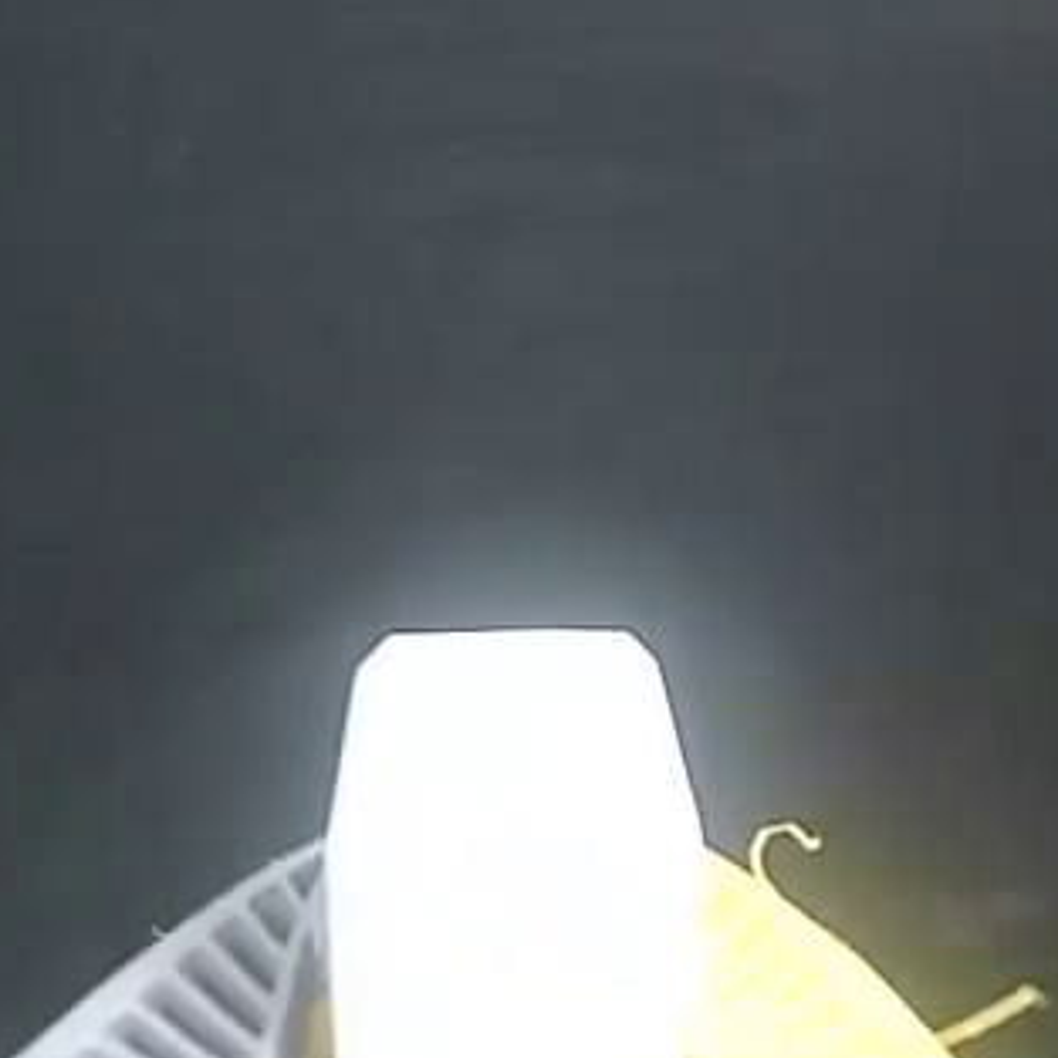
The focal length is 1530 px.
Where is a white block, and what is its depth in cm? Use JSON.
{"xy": [518, 829], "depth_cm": 10.2}
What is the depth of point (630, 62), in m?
0.281
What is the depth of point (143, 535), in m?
0.245
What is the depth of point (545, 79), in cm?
27.5
